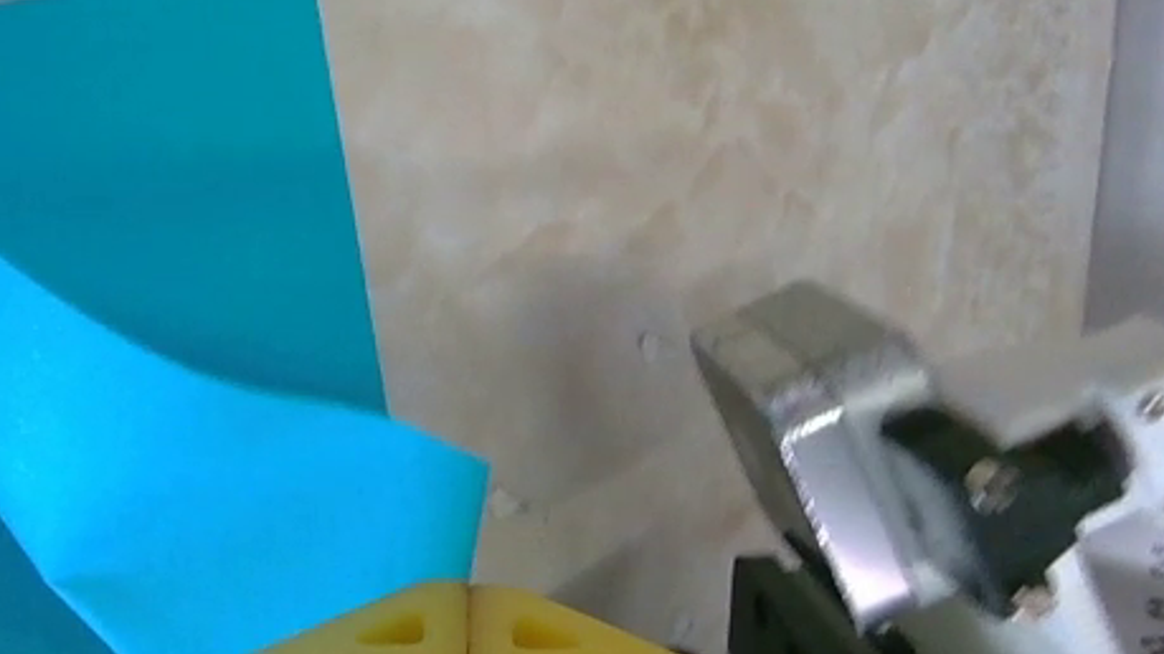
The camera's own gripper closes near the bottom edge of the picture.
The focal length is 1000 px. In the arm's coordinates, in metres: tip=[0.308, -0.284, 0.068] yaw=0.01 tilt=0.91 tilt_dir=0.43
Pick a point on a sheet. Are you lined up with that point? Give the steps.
Sheet: pixel (46, 163)
Going straight down, the gripper lands at: (193, 520)
Error right in the image ≈ -0.013 m
Error up in the image ≈ 0.043 m
Image right, in the arm's axes = (cos(yaw), sin(yaw)) = (cos(0.01), sin(0.01)) = (1.000, 0.010)
Image up, in the arm's axes = (-sin(yaw), cos(yaw)) = (-0.010, 1.000)
Move = error right · image right + error up · image up = -0.013 · (1.000, 0.010) + 0.043 · (-0.010, 1.000) = (-0.013, 0.043) m
Target = tip + move = (0.308, -0.284) + (-0.013, 0.043) = (0.295, -0.241) m
Length of the move = √((-0.013)² + 0.043²) = 0.045 m
Lined up (within 0.02 m)? 0.045 ≥ 0.02, so no
